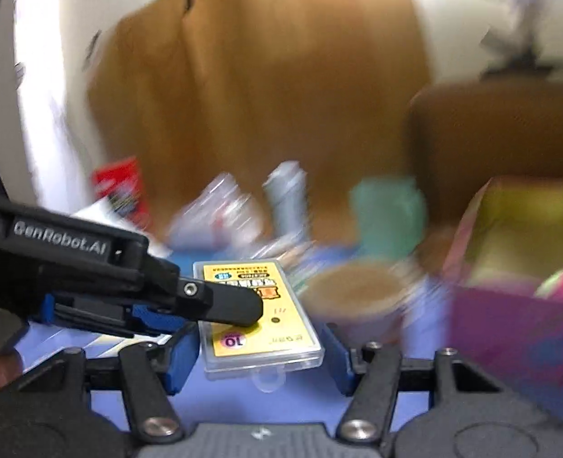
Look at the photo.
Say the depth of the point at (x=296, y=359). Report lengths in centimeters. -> ~12.7 cm
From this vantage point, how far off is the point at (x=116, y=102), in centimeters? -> ~67.3 cm
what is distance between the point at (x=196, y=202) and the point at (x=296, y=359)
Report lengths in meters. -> ~0.496 m
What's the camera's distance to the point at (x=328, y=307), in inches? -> ~8.3 in
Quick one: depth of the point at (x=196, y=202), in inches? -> ~23.1 in
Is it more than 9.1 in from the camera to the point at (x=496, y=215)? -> yes
